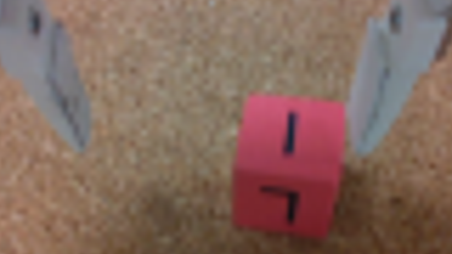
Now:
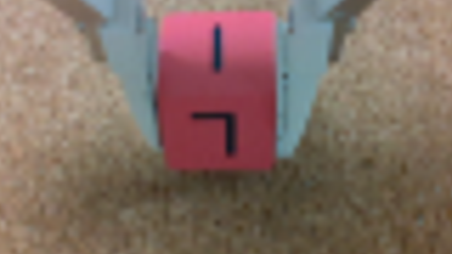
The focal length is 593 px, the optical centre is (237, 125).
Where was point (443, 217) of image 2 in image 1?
out of view
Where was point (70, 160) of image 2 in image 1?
[146, 149]
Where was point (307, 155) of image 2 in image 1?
[346, 183]
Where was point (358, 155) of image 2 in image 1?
[391, 192]
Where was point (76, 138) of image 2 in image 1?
[155, 130]
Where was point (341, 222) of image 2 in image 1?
[360, 249]
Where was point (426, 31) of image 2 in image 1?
out of view
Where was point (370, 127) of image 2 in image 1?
[408, 168]
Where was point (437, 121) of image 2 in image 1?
out of view
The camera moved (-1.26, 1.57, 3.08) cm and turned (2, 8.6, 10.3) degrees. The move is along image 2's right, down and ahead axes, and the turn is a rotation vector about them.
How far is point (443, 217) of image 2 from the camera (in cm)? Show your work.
Match in image 1: out of view, so can't triangulate
Estimated depth: about 18.5 cm
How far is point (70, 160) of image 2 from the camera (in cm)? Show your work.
Match in image 1: (146, 149)
Lens distortion: small
Corrected for the turn = (146, 149) rotated by (-2, -8.6, -10.3) degrees = (60, 196)
Parallax in y = 196 - 160 = 36 px
Pixels from centre = 196 - 125 = 71 px
Depth = (focal length * move down - pixels from centre * move ahead) / parallax = (593 * 1.57 - 71 * 3.08) / 36 = (931.01 - 218.68) / 36 = 712.33 / 36 = 19.8 cm
